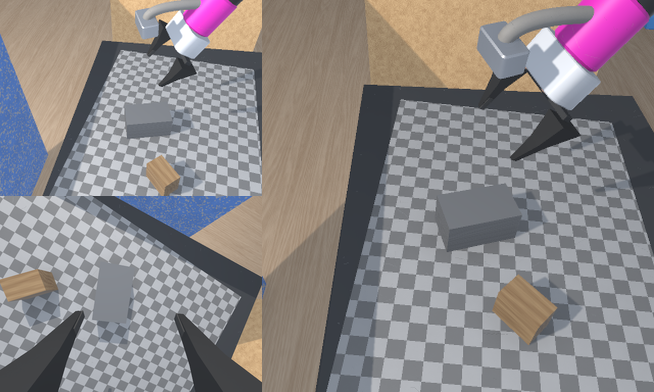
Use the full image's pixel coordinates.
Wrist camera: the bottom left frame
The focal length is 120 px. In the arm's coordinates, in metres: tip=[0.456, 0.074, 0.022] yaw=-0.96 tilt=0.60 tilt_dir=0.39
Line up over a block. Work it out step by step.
Block: pixel (113, 292)
Spot straight below the gripper: (121, 300)
Gap right in the picture ≈ -0.013 m
Gap up in the picture ≈ 0.011 m
Picture right, in the arm's axes = (cos(yaw), sin(yaw)) = (cos(-0.96), sin(-0.96)) = (0.574, -0.819)
Picture up, in the arm's axes = (-sin(yaw), cos(yaw)) = (0.819, 0.574)
Move = gap right × picture right + gap up × picture up = -0.013 × (0.574, -0.819) + 0.011 × (0.819, 0.574) = (0.002, 0.017) m
New position = tip + move = (0.456, 0.074) + (0.002, 0.017) = (0.458, 0.091) m
Distance to move = √(0.002² + 0.017²) = 0.017 m
Lined up before the move (within 0.02 m)? 0.017 < 0.02, so yes
